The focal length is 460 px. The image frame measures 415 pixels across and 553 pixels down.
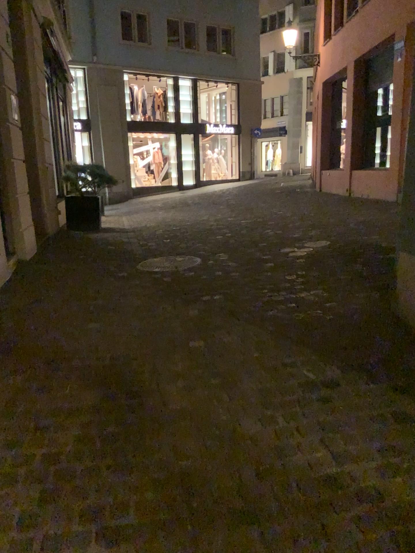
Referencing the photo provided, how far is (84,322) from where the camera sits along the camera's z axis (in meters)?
3.26

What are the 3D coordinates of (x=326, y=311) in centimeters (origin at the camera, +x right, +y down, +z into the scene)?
(84, 29, 324)

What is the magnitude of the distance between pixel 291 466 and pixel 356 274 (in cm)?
241

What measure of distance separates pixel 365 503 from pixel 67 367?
1.68 meters

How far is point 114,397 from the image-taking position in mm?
2324

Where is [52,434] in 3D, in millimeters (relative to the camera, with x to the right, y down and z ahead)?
(-683, 724, 2031)

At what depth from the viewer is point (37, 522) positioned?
1.58 meters

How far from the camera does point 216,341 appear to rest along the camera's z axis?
9.55ft

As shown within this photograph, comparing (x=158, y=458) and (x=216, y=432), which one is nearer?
(x=158, y=458)

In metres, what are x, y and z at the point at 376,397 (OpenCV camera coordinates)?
(0.84, 0.63, 2.27)

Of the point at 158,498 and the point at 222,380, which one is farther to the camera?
the point at 222,380

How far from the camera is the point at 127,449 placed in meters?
1.96

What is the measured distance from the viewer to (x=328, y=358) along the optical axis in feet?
8.63

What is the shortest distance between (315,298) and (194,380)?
4.59 feet

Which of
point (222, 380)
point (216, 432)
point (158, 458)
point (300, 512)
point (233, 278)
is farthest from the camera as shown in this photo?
point (233, 278)

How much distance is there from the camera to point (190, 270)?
452cm

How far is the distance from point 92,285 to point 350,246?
2658mm

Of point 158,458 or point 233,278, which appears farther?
point 233,278

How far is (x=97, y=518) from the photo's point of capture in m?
1.60

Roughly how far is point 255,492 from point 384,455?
577mm

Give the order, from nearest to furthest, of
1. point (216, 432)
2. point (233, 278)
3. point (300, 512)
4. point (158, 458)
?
point (300, 512)
point (158, 458)
point (216, 432)
point (233, 278)

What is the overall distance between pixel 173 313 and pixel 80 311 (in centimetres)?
71

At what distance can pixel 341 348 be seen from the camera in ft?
8.98
